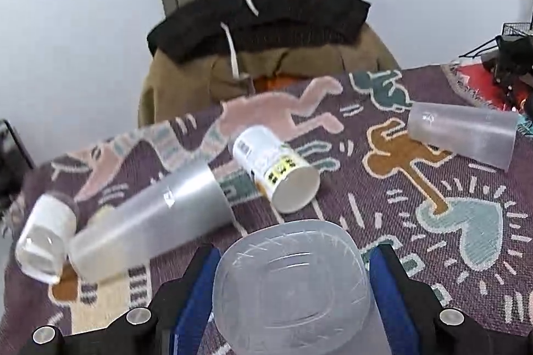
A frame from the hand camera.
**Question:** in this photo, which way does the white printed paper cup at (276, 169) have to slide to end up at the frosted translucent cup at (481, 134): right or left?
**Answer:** right

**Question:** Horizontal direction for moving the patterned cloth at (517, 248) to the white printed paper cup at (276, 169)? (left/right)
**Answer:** left

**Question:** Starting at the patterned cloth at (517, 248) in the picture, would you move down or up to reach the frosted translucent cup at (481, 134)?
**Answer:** up

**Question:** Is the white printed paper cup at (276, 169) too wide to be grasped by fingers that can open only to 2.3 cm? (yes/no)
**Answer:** yes

